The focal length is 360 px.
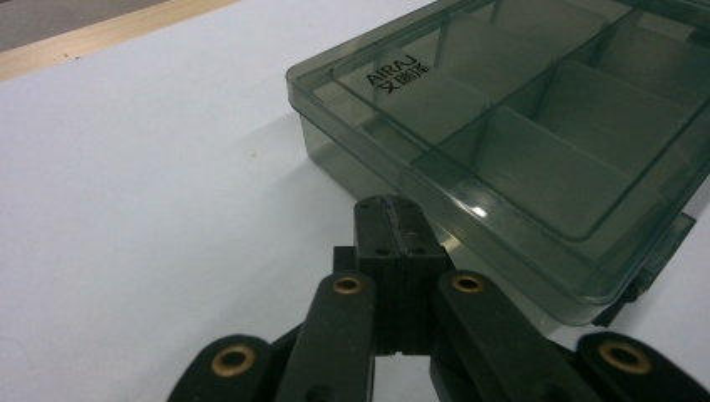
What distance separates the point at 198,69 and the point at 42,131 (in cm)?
9.2

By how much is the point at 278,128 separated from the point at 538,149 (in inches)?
5.08

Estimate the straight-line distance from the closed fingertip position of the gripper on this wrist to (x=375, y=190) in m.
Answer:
0.038

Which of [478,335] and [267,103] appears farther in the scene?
[267,103]

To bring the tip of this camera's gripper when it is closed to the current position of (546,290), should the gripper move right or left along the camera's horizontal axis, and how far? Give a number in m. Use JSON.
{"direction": "right", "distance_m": 0.042}

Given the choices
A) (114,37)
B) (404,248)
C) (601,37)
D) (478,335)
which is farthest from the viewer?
(114,37)

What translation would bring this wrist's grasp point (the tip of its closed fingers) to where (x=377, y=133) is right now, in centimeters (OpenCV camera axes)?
(-0.1, -3.2, 1.8)

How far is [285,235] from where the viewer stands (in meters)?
0.155

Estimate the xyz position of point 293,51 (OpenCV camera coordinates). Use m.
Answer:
(-0.042, -0.102, 0.246)

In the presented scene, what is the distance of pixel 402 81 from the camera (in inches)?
5.97

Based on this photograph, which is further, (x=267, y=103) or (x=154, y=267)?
(x=267, y=103)

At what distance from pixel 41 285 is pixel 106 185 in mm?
52

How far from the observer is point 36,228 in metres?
0.157

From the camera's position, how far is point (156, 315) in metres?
0.133

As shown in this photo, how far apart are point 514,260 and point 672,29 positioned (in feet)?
0.638

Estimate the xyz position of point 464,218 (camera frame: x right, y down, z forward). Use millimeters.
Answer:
(33, 5, 109)

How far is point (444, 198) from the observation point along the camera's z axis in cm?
11.3

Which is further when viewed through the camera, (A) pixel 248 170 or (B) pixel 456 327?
(A) pixel 248 170

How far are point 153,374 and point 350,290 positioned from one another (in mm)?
94

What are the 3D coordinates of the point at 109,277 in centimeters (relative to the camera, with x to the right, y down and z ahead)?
(-9.7, 3.0, 14.3)

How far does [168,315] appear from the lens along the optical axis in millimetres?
133

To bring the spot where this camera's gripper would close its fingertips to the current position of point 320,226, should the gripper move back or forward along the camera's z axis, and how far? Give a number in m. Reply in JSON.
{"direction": "forward", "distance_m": 0.044}

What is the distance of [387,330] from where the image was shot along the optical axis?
7.8 centimetres

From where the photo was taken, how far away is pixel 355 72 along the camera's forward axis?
0.155 m

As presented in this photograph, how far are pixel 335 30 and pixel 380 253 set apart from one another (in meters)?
0.231

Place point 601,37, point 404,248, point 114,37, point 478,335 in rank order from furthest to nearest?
point 114,37 > point 601,37 > point 404,248 > point 478,335

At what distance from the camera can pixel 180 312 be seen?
0.134 meters
